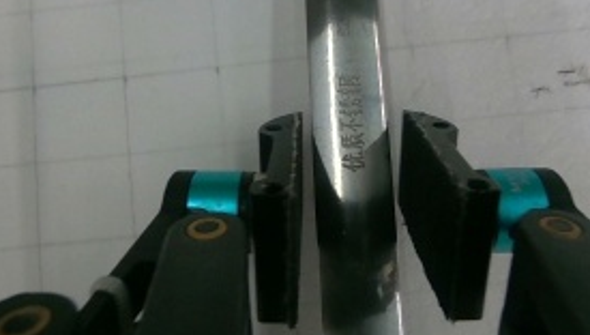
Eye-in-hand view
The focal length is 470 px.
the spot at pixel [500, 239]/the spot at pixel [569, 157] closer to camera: the spot at pixel [500, 239]
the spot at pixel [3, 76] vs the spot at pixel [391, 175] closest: the spot at pixel [391, 175]
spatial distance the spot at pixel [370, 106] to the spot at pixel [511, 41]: 47 millimeters
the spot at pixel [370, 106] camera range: 92 millimeters
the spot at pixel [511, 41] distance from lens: 112 millimeters
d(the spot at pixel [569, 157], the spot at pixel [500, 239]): 52 millimeters
